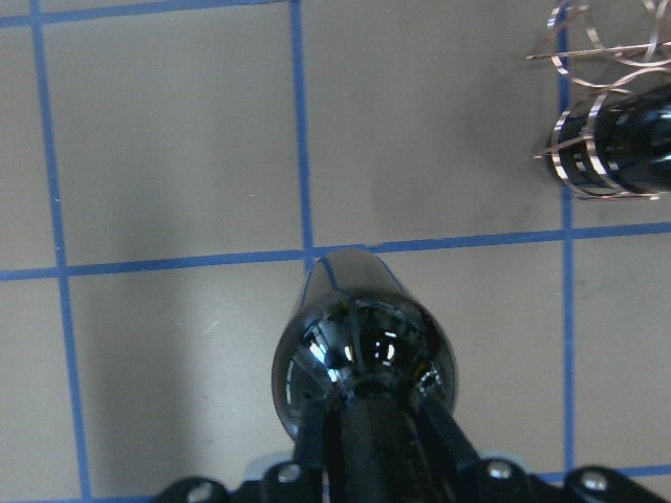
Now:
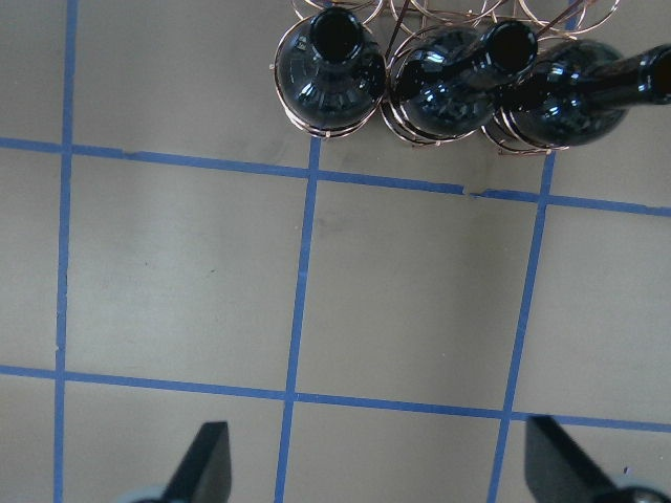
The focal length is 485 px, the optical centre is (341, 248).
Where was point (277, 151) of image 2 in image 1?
[526, 217]
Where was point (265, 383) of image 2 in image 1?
[544, 465]
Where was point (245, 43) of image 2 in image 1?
[480, 113]
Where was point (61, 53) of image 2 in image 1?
[293, 158]
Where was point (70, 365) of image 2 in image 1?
hidden
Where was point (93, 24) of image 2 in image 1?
[323, 123]
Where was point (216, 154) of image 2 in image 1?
[463, 232]
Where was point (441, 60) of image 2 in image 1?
out of view
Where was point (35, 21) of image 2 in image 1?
[263, 130]
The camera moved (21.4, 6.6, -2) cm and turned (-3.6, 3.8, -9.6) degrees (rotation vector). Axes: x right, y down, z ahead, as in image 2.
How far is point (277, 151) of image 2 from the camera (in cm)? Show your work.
Same point in image 1: (526, 217)
Lens distortion: small
With the camera's turn undone = (526, 217) rotated by (3.6, -3.8, 9.6) degrees = (496, 216)
Shift in x = 496 - 277 = 219 px
Pixels from centre = 496 - 341 = 155 px
Depth = (focal length × move right - pixels from centre × move ahead) / shift = (485 × 21.4 - 155 × (-2)) / 219 = (10379 - (-310)) / 219 = 10689 / 219 = 48.8 cm
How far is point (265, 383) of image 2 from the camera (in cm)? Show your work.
Same point in image 1: (544, 465)
Lens distortion: small
With the camera's turn undone = (544, 465) rotated by (3.6, -3.8, 9.6) degrees = (468, 452)
Shift in x = 468 - 265 = 203 px
Pixels from centre = 468 - 341 = 127 px
Depth = (focal length × move right - pixels from centre × move ahead) / shift = (485 × 21.4 - 127 × (-2)) / 203 = (10379 - (-254)) / 203 = 10633 / 203 = 52.4 cm
